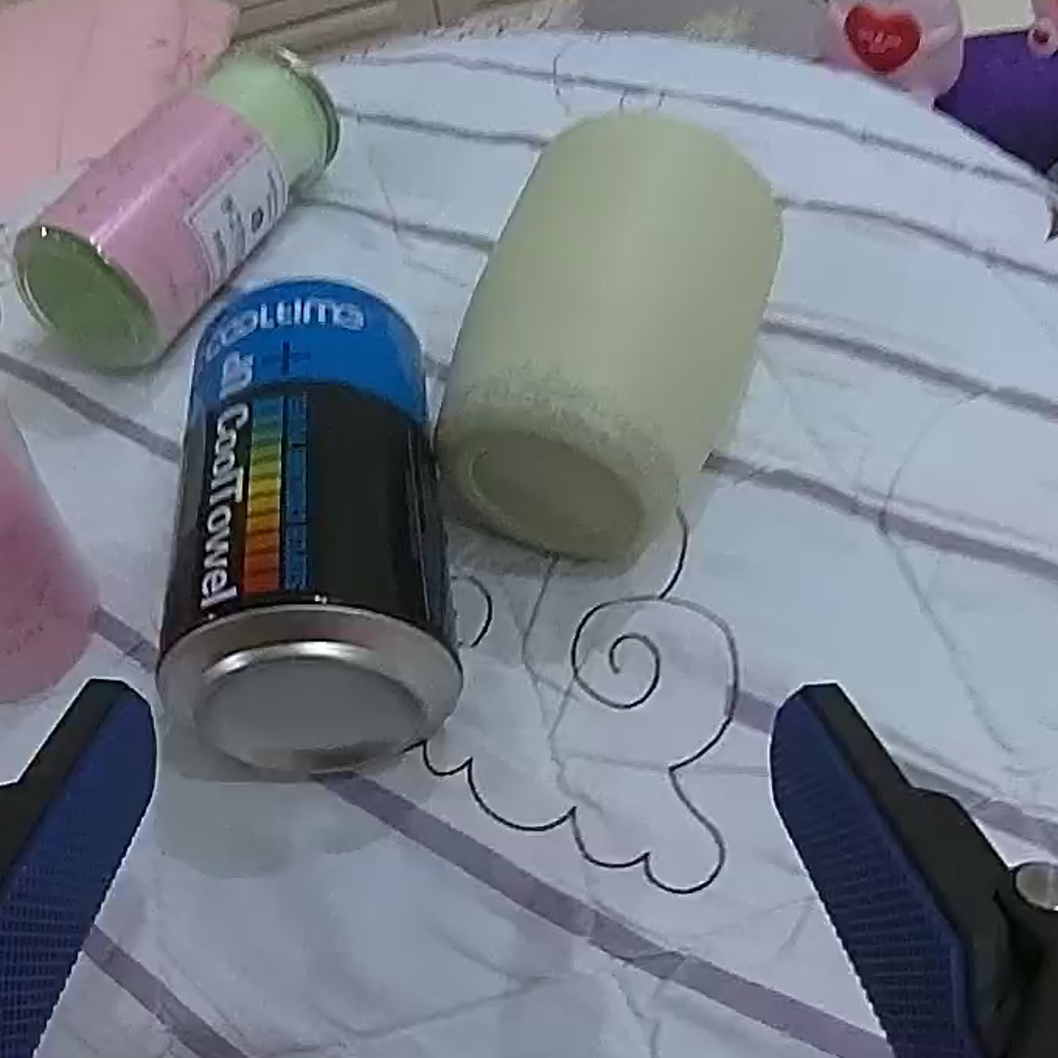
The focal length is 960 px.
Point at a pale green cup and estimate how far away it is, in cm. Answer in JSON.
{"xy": [600, 368], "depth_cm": 20.9}
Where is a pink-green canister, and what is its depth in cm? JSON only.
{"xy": [134, 249], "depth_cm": 29.6}
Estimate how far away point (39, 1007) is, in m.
0.07
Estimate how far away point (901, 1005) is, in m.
0.07
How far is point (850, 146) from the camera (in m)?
0.35
